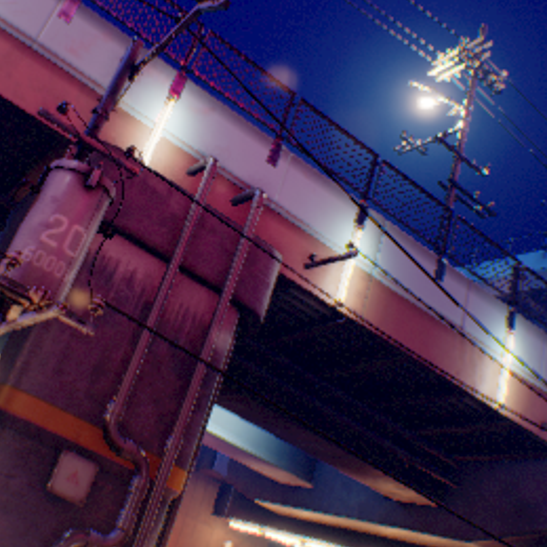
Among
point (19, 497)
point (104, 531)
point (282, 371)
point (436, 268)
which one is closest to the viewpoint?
point (19, 497)

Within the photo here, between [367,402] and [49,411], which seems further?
[367,402]

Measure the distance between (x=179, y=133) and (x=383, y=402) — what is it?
9.33 meters

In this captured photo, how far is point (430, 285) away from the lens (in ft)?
52.8

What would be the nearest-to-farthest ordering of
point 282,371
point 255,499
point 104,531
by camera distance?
1. point 104,531
2. point 282,371
3. point 255,499

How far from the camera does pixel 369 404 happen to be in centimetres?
1868

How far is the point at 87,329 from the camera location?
20.7 feet

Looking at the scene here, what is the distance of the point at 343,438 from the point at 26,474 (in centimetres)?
1054

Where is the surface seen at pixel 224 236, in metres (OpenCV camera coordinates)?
(-0.94, -0.68, 11.82)

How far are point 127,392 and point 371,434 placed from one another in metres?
9.86

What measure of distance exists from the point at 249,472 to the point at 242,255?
1732cm

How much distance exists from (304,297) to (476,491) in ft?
27.0

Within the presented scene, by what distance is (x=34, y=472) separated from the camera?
933cm

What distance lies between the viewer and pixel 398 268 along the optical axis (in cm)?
1557

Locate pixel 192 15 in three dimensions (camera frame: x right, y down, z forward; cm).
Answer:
(-104, -324, 809)

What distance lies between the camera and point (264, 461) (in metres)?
23.7

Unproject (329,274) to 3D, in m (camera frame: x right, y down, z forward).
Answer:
(1.03, -0.04, 14.33)

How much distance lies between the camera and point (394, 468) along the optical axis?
63.2 feet

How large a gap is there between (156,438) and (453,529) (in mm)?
11752

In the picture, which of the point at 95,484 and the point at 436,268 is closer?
the point at 95,484

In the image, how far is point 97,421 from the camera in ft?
32.6

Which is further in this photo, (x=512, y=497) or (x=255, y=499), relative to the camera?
(x=255, y=499)

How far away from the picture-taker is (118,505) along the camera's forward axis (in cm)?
1003
